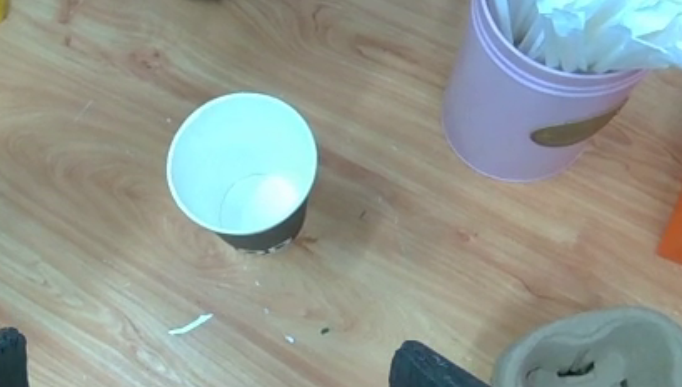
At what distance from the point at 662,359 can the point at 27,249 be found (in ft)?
1.414

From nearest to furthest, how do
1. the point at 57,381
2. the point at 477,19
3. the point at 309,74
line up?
1. the point at 477,19
2. the point at 57,381
3. the point at 309,74

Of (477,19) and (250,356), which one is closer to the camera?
(477,19)

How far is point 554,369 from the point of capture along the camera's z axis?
44.1cm

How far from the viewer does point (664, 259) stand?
1.682ft

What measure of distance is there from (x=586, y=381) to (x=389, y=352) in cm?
12.3

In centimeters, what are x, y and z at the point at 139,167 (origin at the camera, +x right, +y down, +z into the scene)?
(-15.6, -2.0, 53.9)

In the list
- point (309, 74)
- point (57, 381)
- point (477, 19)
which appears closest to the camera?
point (477, 19)

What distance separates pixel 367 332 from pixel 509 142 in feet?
0.510

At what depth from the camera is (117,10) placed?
0.584 metres

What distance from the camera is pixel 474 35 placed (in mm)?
424

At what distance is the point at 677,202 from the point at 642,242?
0.037 m

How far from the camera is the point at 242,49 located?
0.570 metres

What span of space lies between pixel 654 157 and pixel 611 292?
0.336ft

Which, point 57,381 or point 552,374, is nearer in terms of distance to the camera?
point 552,374

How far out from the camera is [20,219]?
52.7cm

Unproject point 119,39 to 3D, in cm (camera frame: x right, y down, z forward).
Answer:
(-18.1, -12.5, 57.6)

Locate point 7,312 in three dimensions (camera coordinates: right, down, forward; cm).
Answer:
(-25.1, 8.9, 50.4)

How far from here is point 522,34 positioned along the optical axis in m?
0.424

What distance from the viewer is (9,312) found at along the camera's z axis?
50.3cm

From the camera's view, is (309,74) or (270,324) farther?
(309,74)

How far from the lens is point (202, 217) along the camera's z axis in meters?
0.419

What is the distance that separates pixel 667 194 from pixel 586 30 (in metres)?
0.229
